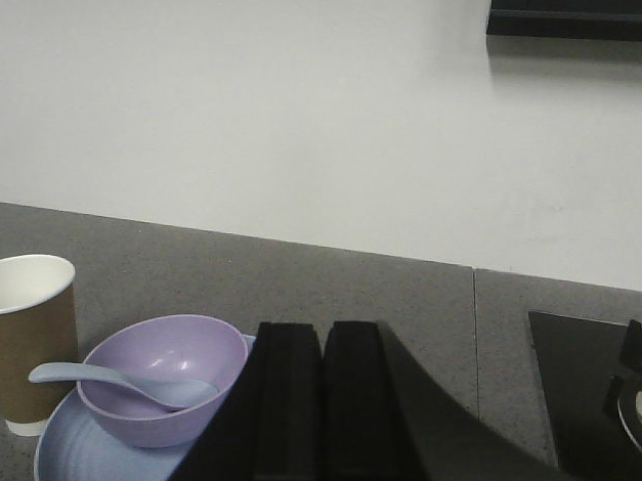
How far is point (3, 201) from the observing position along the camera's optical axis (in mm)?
881

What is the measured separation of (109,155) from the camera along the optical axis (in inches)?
31.14

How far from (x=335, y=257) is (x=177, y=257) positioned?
0.222m

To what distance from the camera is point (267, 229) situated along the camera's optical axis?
772mm

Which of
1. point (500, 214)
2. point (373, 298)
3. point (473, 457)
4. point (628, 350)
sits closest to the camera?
point (473, 457)

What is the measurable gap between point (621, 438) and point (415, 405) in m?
0.444

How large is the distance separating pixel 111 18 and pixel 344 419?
2.507 feet

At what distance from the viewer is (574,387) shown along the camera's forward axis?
48.7cm

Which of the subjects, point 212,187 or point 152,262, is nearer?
point 152,262

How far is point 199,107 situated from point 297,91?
150 millimetres

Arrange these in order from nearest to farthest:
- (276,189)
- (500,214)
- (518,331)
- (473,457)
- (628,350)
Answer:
1. (473,457)
2. (628,350)
3. (518,331)
4. (500,214)
5. (276,189)

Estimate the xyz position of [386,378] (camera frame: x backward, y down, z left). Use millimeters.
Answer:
(-93, 25, -12)

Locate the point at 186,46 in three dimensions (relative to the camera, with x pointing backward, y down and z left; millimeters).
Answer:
(-689, -266, 183)

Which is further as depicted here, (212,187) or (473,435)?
(212,187)

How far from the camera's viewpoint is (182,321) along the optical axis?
0.474m

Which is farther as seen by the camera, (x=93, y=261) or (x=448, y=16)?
(x=93, y=261)

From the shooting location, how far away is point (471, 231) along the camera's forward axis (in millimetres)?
690

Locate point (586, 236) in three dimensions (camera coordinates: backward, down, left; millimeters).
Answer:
(-655, -5, -341)

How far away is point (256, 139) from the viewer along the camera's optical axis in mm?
718

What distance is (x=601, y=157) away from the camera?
0.612 metres

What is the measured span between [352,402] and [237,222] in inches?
27.92

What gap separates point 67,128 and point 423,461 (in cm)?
85.7

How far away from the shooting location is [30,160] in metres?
0.833
